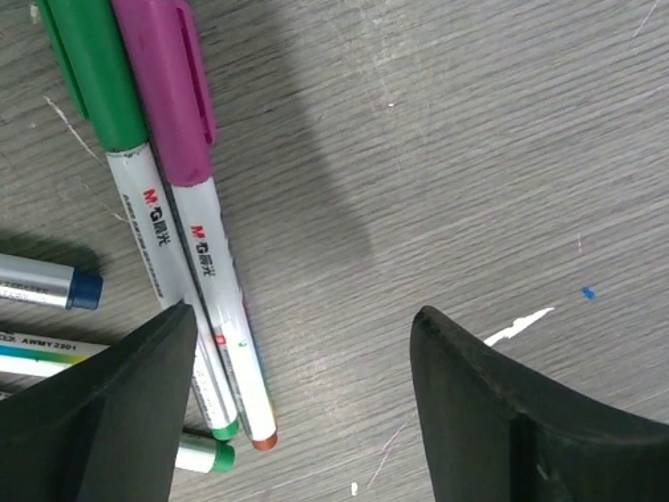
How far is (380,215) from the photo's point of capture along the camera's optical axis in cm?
16.0

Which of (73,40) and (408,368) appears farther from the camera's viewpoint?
(408,368)

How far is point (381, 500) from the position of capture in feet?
0.773

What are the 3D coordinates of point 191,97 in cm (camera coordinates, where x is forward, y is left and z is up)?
(12.3, 3.1, 3.3)

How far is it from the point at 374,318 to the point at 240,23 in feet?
0.316

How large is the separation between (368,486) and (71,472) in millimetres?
176

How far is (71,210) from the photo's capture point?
0.137 meters

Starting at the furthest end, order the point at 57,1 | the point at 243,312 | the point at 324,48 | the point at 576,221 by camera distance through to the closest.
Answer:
1. the point at 576,221
2. the point at 243,312
3. the point at 324,48
4. the point at 57,1

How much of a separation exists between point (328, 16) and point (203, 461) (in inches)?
5.44

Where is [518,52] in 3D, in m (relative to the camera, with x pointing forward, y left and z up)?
(0.143, -0.045, 0.049)

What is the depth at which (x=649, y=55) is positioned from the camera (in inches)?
6.02

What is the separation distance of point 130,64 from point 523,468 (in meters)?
0.103

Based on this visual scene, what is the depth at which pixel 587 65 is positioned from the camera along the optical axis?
0.493 ft

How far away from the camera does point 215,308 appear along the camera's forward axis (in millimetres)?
151

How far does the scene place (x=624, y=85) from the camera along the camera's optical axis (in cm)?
15.6

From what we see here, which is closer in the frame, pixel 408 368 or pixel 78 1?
pixel 78 1

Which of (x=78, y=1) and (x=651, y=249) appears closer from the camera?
(x=78, y=1)

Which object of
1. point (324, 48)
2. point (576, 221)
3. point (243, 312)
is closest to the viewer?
point (324, 48)

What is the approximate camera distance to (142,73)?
0.381ft

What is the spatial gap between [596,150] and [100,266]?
0.462ft

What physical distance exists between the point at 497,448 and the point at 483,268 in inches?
4.10

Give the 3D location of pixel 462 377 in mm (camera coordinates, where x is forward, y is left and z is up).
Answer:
(98, -22, -21)

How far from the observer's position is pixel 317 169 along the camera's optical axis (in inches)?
5.81
